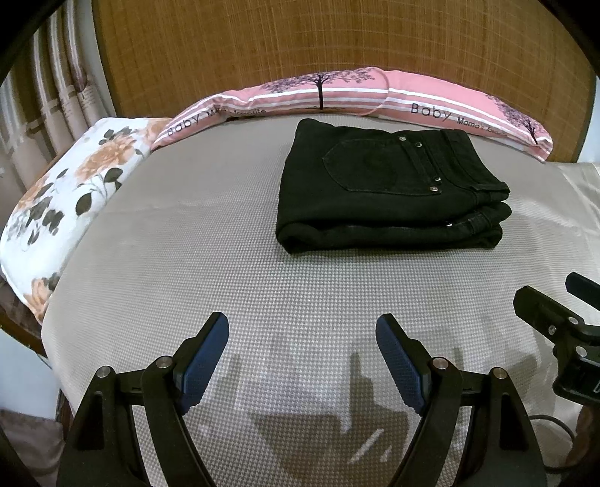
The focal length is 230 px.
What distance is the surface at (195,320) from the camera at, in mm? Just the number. 179
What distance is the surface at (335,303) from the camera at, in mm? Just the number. 181
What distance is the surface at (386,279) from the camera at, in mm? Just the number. 190
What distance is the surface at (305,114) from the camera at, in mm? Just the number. 441
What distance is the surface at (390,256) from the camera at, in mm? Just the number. 204
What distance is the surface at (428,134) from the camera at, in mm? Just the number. 259
